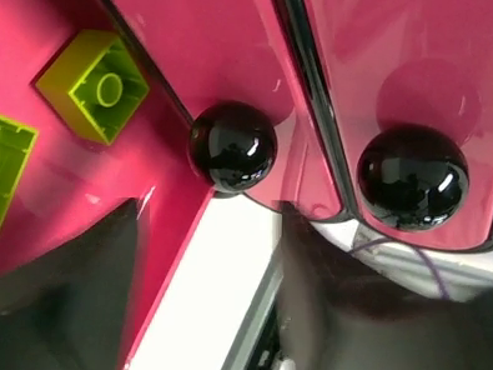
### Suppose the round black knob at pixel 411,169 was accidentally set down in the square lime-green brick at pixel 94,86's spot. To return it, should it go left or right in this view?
Right

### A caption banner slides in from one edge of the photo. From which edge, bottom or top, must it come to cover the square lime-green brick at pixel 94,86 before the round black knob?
Top

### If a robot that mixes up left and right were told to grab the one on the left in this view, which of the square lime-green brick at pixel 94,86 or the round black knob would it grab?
The round black knob

